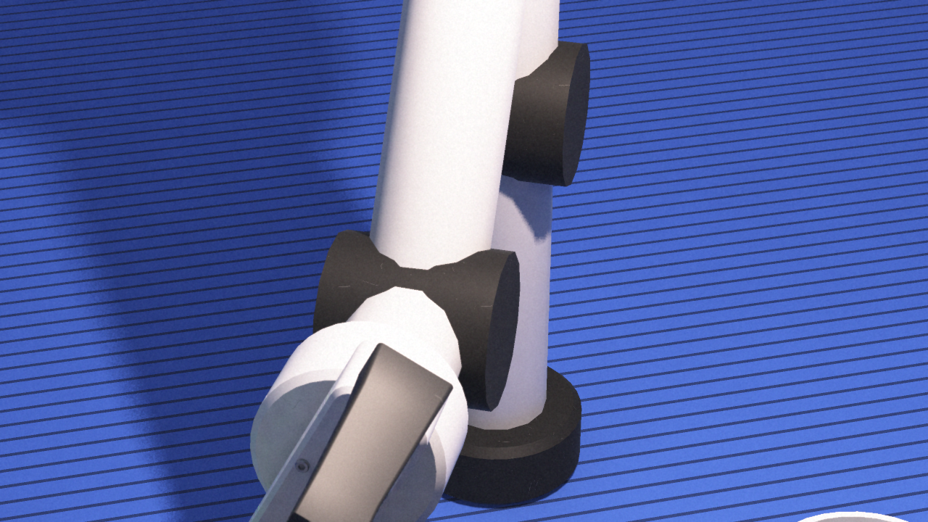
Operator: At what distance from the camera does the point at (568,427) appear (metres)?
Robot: Around 1.033 meters.
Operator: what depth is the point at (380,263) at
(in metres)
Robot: Around 0.844 meters.
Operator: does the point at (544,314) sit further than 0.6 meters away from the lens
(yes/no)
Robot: Yes.
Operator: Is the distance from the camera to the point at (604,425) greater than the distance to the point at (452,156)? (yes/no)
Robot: Yes.
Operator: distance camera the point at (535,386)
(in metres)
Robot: Around 1.025 meters.
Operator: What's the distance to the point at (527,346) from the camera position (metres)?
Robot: Around 1.007 meters.
